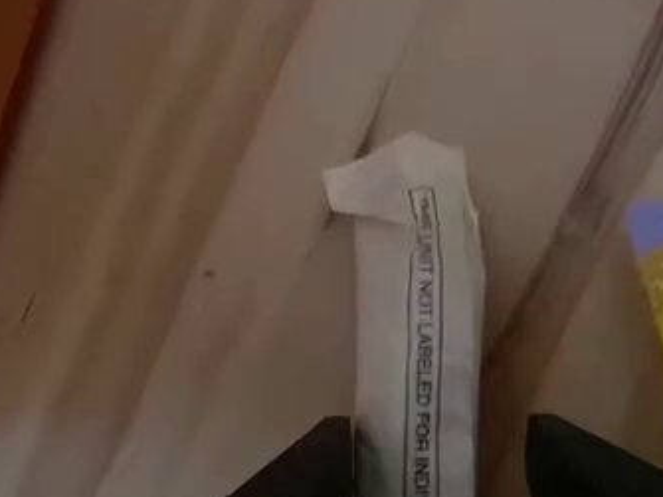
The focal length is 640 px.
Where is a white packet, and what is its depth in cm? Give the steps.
Location: (400, 189)
Opposite edges: (357, 393), (477, 386)
Span in the image = sqrt((477 - 357)^2 + (393 - 386)^2) = 120 px
Real span ≈ 2.0 cm
Depth = focal length * real span / span in the image = 640 * 2.0 / 120 = 10.7 cm
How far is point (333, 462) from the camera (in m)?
0.09
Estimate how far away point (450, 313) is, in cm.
10.4
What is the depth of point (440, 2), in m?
0.12
